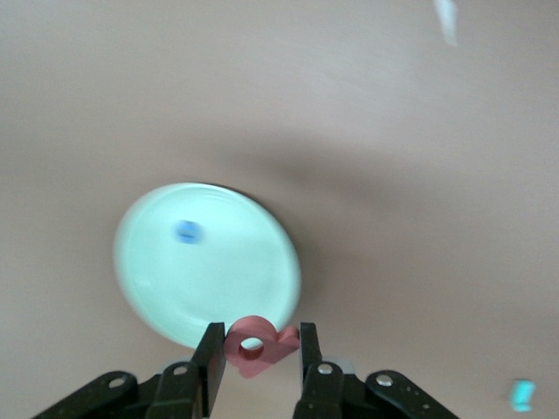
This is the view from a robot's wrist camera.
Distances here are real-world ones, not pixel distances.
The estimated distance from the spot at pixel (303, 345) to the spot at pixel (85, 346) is 17.4 inches.
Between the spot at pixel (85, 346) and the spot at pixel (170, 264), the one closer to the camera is the spot at pixel (170, 264).
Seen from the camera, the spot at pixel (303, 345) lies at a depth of 5.4 inches.
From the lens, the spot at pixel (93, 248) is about 16.1 inches away.
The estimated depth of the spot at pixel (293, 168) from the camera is 13.5 inches.
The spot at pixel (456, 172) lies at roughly 12.6 inches from the camera.
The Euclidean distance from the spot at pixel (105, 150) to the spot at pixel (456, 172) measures 14.3 inches.
